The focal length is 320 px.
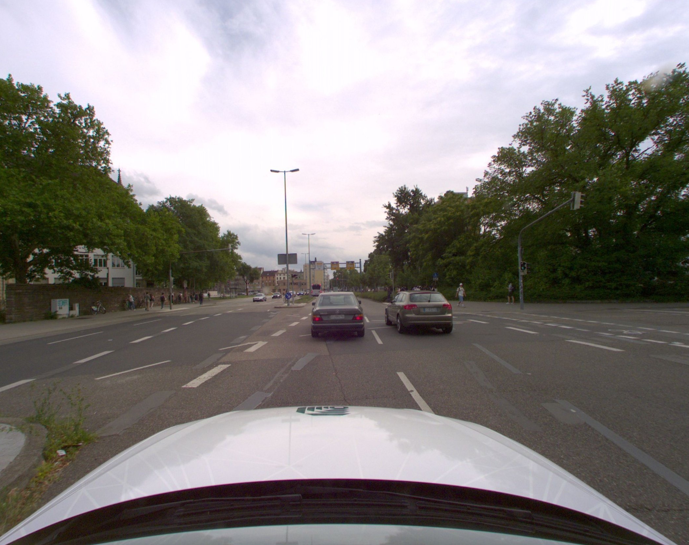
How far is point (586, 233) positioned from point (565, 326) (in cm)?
1987

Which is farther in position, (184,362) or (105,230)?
(105,230)

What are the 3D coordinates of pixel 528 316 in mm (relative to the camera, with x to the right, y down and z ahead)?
(8810, 2162, 16246)

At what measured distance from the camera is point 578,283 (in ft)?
85.9

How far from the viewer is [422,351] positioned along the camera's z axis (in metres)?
7.74

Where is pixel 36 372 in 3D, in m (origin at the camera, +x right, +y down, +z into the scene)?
(-6.41, 2.03, 5.99)

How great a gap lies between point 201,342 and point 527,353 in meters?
8.57

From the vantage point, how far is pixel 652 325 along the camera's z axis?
12835mm

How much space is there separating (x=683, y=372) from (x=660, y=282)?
24.2 meters

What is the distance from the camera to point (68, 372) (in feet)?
19.3

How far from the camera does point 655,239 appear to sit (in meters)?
25.1

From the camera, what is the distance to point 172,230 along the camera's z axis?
2660 cm

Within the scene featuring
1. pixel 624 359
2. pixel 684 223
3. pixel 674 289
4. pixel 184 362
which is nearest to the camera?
pixel 184 362

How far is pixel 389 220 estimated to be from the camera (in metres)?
55.8

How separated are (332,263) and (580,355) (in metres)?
60.2

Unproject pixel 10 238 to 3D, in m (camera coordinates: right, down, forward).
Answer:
(-23.86, -2.36, 20.77)

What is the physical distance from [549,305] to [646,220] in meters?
9.99

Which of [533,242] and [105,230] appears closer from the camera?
[105,230]

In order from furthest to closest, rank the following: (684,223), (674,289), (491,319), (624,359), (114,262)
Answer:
(114,262), (684,223), (674,289), (491,319), (624,359)

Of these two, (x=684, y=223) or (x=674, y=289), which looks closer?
(x=674, y=289)

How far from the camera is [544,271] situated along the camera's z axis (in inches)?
1062

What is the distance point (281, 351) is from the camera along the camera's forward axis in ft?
25.1

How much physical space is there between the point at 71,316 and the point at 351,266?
5105 centimetres
